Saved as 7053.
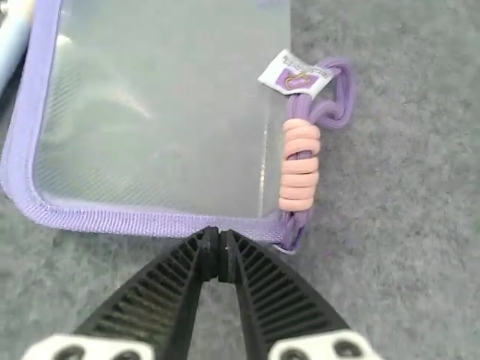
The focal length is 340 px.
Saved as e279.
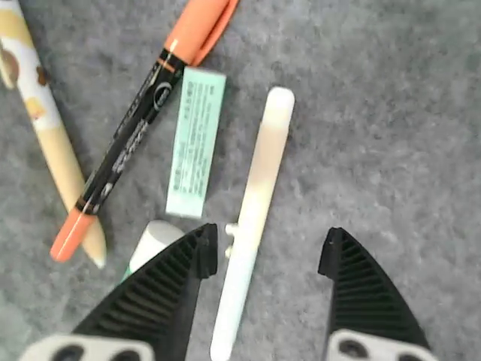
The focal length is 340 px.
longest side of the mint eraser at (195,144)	6.1 cm
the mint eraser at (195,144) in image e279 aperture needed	1.6 cm
